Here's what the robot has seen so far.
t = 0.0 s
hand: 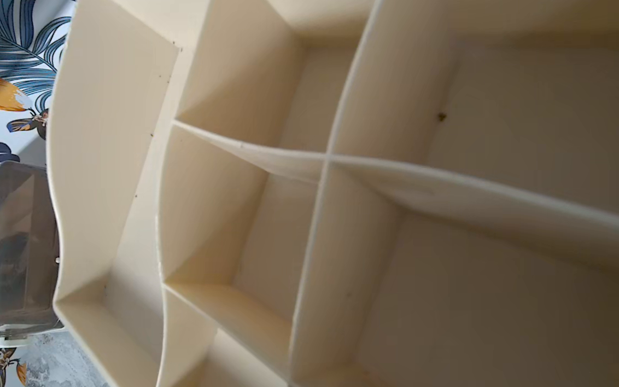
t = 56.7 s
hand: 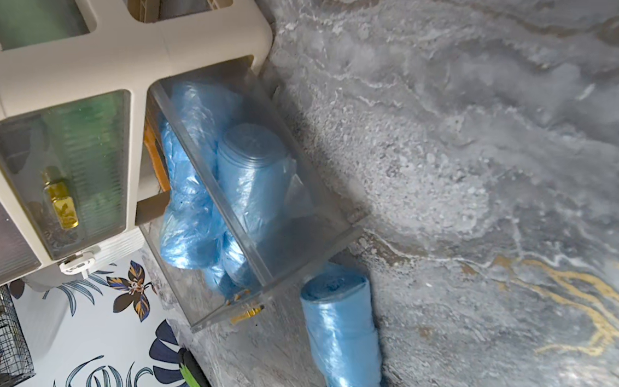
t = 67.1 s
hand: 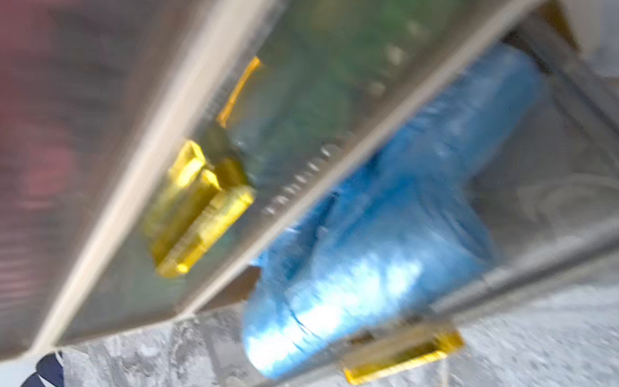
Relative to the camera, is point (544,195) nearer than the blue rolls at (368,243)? no
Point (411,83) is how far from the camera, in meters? Roughly 0.121 meters.
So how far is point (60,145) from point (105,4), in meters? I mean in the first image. About 0.066 meters.
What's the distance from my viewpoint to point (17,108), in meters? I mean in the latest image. Looks like 0.069 meters.
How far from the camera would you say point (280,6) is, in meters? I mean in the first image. Around 0.134 meters.
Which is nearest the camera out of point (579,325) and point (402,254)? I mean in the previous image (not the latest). That's point (579,325).
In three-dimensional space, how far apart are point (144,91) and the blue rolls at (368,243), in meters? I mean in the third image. Around 0.087 meters, point to point.
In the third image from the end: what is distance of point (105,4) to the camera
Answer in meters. The depth is 0.160 meters.
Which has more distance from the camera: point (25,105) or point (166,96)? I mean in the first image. Point (25,105) is the more distant one.
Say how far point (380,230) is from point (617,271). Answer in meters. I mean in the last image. Looks like 0.094 meters.
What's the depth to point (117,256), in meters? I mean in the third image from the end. Maybe 0.196 meters.
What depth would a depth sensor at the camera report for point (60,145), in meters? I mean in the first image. Around 0.159 meters.
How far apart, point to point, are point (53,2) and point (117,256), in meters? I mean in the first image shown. Estimated: 0.313 meters.
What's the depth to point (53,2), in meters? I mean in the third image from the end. Around 0.346 meters.
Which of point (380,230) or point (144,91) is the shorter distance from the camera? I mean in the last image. Point (144,91), I think.
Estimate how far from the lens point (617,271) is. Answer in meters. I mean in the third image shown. Looks like 0.165 meters.
